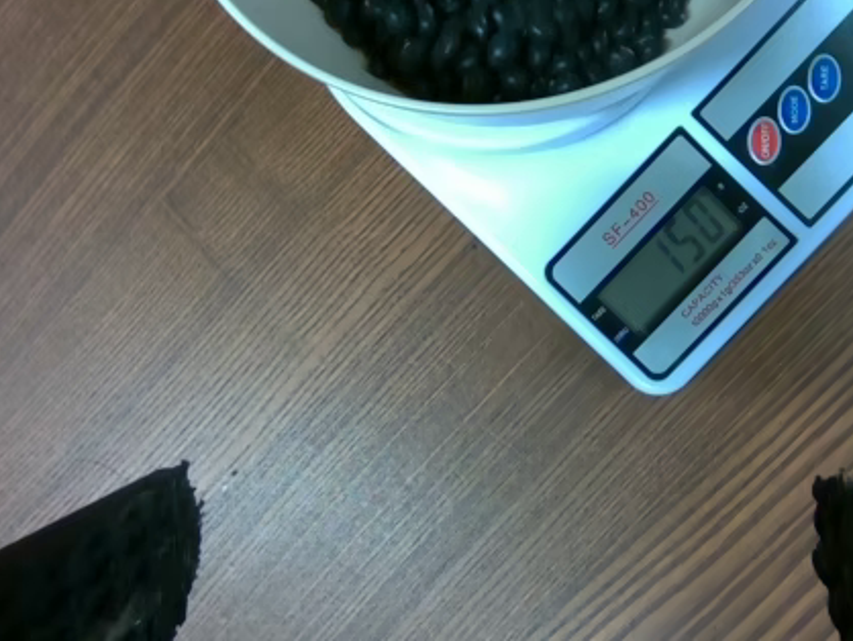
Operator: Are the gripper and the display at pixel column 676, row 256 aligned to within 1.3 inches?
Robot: No.
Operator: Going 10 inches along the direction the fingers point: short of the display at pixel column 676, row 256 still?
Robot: No.
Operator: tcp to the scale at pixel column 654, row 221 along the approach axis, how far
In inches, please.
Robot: 5.4
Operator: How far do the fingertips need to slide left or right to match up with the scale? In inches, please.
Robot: right 1.7
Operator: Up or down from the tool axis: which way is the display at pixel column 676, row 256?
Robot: down
